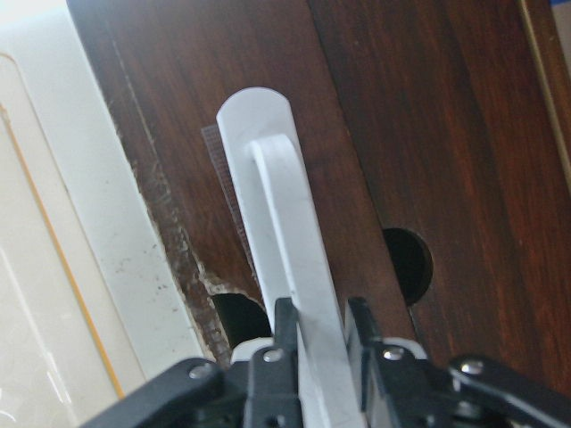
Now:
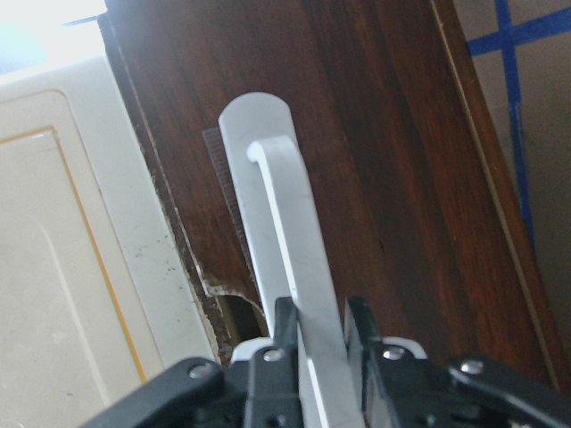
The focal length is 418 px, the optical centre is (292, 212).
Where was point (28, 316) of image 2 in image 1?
out of view
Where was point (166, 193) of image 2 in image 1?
[156, 192]
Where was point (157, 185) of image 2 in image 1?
[140, 181]
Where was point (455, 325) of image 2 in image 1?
[517, 349]
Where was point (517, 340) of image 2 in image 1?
out of view
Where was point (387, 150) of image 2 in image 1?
[439, 130]
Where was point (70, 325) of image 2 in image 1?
[36, 358]
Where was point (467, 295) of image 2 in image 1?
[532, 313]
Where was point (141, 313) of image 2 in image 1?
[126, 343]
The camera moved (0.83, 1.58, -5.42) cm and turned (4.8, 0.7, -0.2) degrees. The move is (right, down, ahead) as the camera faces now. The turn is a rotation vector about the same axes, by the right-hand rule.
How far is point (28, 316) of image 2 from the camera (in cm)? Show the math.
Match in image 1: out of view, so can't triangulate
Depth ≈ 22.1 cm
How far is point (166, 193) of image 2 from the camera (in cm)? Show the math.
Match in image 1: (156, 192)
Lens distortion: small
Without the rotation = (156, 192) rotated by (-4.8, -0.7, 0.2) degrees = (150, 227)
Disparity in y = 227 − 193 = 34 px
Pixels from centre = 227 − 212 = 15 px
Depth = (focal length × move down − pixels from centre × move ahead) / disparity = (418 × 1.58 − 15 × (-5.42)) / 34 = (660.44 − (-81.3)) / 34 = 741.74 / 34 = 21.8 cm
